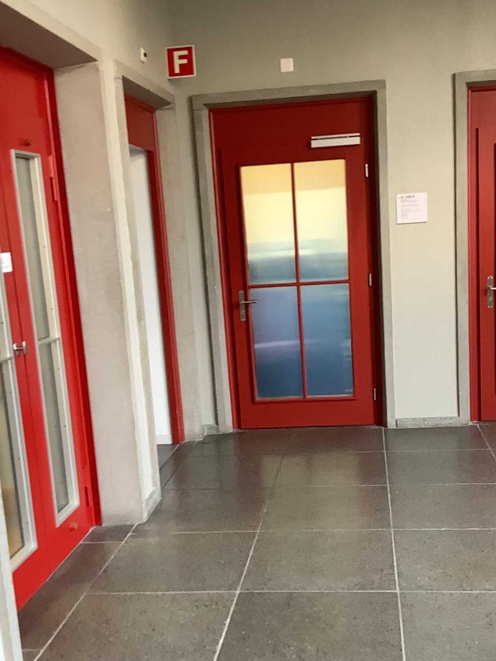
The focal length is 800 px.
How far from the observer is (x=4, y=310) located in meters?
3.47

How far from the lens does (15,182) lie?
3.60 meters

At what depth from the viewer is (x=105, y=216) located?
13.7ft

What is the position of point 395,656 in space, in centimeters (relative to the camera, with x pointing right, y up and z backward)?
(53, -118, -281)

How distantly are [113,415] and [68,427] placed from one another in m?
0.25

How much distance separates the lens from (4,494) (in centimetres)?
336

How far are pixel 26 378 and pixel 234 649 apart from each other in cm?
152

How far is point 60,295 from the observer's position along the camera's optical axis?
4.10 metres

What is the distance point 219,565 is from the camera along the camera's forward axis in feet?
12.1

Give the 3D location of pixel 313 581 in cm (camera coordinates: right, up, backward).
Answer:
(29, -110, -346)

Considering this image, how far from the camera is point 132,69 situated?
4.76 meters

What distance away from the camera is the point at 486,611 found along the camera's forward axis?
121 inches

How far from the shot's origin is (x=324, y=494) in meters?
4.55

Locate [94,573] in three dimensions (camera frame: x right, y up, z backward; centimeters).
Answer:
(-71, -113, -369)
